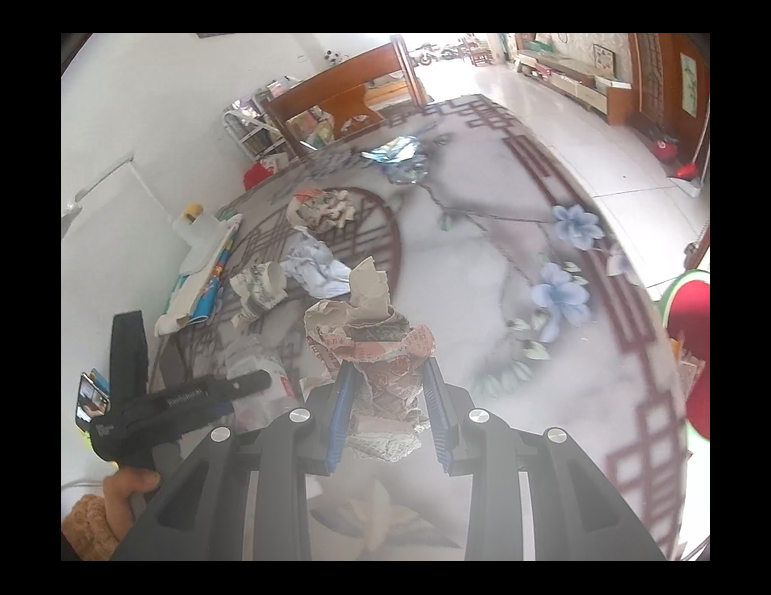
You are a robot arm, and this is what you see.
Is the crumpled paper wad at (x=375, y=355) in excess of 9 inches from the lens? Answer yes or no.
No
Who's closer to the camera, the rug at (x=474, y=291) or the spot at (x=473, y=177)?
The rug at (x=474, y=291)
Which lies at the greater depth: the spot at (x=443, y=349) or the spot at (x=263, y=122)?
The spot at (x=263, y=122)
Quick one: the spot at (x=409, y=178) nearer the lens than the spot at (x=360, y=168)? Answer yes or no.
Yes
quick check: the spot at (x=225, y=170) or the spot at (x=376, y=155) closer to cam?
The spot at (x=376, y=155)
